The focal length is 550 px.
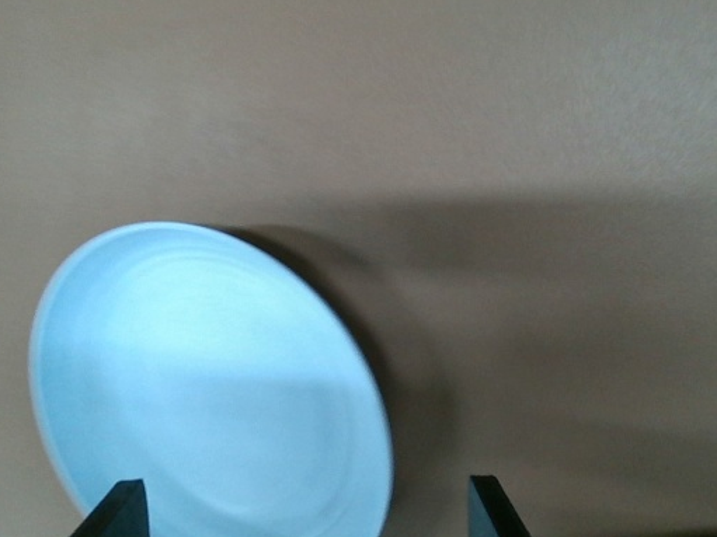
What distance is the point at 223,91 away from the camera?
251 millimetres

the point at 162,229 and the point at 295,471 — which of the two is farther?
the point at 295,471

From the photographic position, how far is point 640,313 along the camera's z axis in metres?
0.199

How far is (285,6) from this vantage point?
0.765 ft

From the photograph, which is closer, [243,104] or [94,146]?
[243,104]

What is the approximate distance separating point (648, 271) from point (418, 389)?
102 mm

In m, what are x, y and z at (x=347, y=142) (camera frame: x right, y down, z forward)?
(-0.005, -0.053, 0.232)

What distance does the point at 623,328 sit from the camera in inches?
7.97

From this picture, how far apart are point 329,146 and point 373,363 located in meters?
0.098

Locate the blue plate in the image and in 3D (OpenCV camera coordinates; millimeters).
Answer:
(212, 412), at (-76, 76, 279)

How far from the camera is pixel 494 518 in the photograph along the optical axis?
0.122 metres

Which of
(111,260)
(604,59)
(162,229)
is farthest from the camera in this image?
(111,260)

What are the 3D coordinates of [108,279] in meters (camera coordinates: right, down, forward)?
(-0.126, 0.006, 0.270)

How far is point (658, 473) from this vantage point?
205 mm

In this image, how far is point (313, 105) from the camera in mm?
236

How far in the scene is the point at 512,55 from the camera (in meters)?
0.203

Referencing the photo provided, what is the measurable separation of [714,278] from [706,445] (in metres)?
0.062

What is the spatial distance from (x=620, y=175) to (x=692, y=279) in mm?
44
